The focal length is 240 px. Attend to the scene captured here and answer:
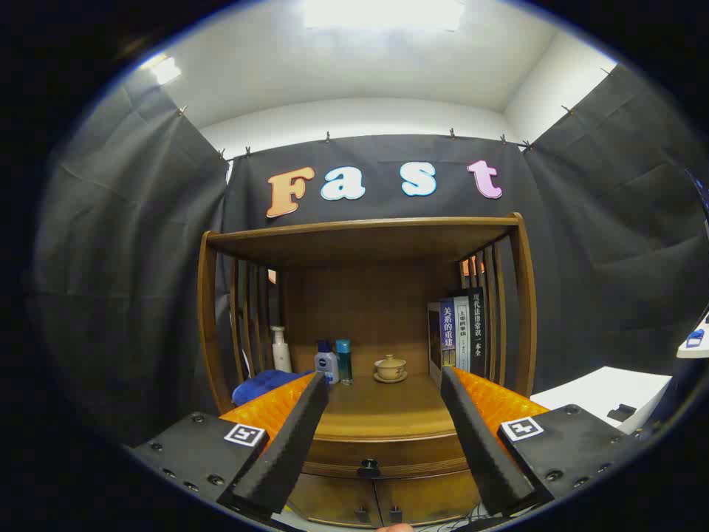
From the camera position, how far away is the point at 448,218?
368mm

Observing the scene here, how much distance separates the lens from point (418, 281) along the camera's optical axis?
700 millimetres

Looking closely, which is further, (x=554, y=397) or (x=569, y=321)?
(x=569, y=321)

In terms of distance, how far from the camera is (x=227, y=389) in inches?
14.28

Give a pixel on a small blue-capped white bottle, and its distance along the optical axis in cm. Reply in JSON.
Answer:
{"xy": [325, 362], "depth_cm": 59.7}

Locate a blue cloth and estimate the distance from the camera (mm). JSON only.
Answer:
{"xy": [263, 386], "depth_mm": 421}

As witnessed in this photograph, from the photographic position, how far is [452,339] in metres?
0.479

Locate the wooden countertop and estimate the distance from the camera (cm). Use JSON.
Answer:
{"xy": [377, 410], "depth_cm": 41.4}

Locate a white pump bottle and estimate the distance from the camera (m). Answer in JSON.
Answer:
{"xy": [281, 349], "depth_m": 0.603}

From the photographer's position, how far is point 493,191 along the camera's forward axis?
4.021 feet

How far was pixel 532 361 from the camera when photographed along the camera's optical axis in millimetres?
285

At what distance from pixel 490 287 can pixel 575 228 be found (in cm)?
102.8

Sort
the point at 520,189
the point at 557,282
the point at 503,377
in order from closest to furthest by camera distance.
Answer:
1. the point at 503,377
2. the point at 557,282
3. the point at 520,189

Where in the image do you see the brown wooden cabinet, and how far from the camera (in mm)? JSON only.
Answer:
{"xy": [366, 310], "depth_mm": 699}

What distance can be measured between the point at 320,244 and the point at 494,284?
38.5 cm

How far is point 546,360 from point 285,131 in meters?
2.539

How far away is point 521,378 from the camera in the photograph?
0.301m

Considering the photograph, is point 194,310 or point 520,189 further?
point 520,189

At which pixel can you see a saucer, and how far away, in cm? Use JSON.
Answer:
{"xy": [391, 381], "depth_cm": 56.4}

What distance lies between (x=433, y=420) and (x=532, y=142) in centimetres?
208.9

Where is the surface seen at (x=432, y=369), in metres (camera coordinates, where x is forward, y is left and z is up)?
(0.577, -0.206, -0.322)

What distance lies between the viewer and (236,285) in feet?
1.608

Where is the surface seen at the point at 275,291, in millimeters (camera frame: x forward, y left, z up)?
(705, 240, -86)
